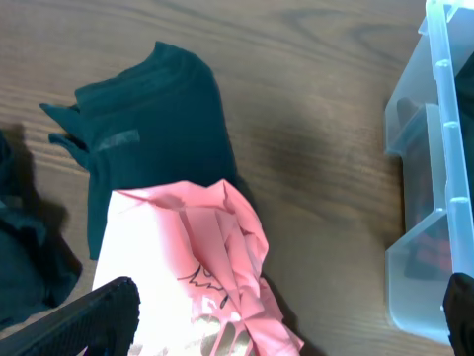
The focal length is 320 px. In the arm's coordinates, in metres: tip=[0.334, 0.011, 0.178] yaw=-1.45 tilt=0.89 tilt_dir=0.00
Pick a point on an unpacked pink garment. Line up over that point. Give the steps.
Unpacked pink garment: pixel (185, 241)
Spot straight below the gripper: (252, 311)
Error right in the picture ≈ -0.048 m
Error up in the picture ≈ 0.041 m
Picture right, in the arm's axes = (cos(yaw), sin(yaw)) = (cos(-1.45), sin(-1.45)) = (0.121, -0.993)
Picture up, in the arm's axes = (-sin(yaw), cos(yaw)) = (0.993, 0.121)
Move = error right × picture right + error up × picture up = -0.048 × (0.121, -0.993) + 0.041 × (0.993, 0.121) = (0.035, 0.053) m
New position = tip + move = (0.334, 0.011) + (0.035, 0.053) = (0.369, 0.064) m
Distance to move = √(0.035² + 0.053²) = 0.064 m
Lined up already (within 0.02 m)? 0.064 ≥ 0.02, so no
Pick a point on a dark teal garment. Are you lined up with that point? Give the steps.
Dark teal garment: pixel (147, 139)
Spot straight below the gripper: (252, 311)
Error right in the picture ≈ -0.096 m
Error up in the picture ≈ 0.136 m
Picture right, in the arm's axes = (cos(yaw), sin(yaw)) = (cos(-1.45), sin(-1.45)) = (0.121, -0.993)
Picture up, in the arm's axes = (-sin(yaw), cos(yaw)) = (0.993, 0.121)
Move = error right × picture right + error up × picture up = -0.096 × (0.121, -0.993) + 0.136 × (0.993, 0.121) = (0.123, 0.112) m
New position = tip + move = (0.334, 0.011) + (0.123, 0.112) = (0.457, 0.123) m
Distance to move = √(0.123² + 0.112²) = 0.166 m
Lined up (within 0.02 m)? 0.166 ≥ 0.02, so no
